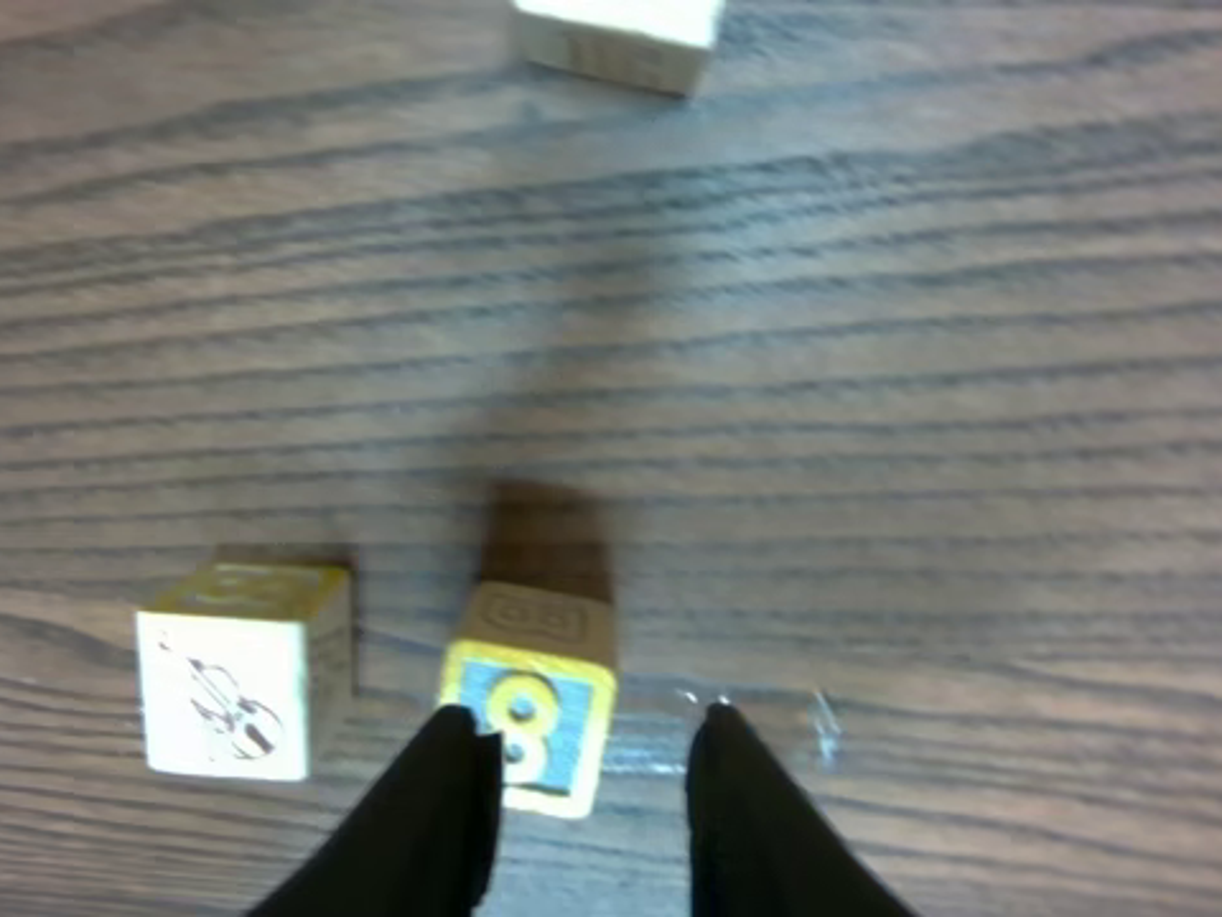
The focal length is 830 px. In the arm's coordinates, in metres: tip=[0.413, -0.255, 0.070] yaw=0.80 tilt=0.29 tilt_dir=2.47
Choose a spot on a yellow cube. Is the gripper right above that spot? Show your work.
Yellow cube: pixel (530, 714)
Going straight down, the gripper lands at: (571, 566)
Gap right in the image ≈ -0.005 m
Gap up in the image ≈ -0.018 m
Image right, in the arm's axes = (cos(yaw), sin(yaw)) = (cos(0.80), sin(0.80)) = (0.697, 0.717)
Image up, in the arm's axes = (-sin(yaw), cos(yaw)) = (-0.717, 0.697)
Move = gap right × image right + gap up × image up = -0.005 × (0.697, 0.717) + (-0.018) × (-0.717, 0.697) = (0.009, -0.016) m
Target = tip + move = (0.413, -0.255) + (0.009, -0.016) = (0.422, -0.271) m
Length of the move = √(0.009² + (-0.016)²) = 0.018 m
Lined up (within 0.02 m)? 0.018 < 0.02, so yes
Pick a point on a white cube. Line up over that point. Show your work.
White cube: pixel (232, 686)
Going straight down, the gripper lands at: (571, 566)
Gap right in the image ≈ -0.057 m
Gap up in the image ≈ -0.014 m
Image right, in the arm's axes = (cos(yaw), sin(yaw)) = (cos(0.80), sin(0.80)) = (0.697, 0.717)
Image up, in the arm's axes = (-sin(yaw), cos(yaw)) = (-0.717, 0.697)
Move = gap right × image right + gap up × image up = -0.057 × (0.697, 0.717) + (-0.014) × (-0.717, 0.697) = (-0.030, -0.051) m
Target = tip + move = (0.413, -0.255) + (-0.030, -0.051) = (0.383, -0.306) m
Length of the move = √((-0.030)² + (-0.051)²) = 0.059 m
Lined up before the move (within 0.02 m)? 0.059 ≥ 0.02, so no
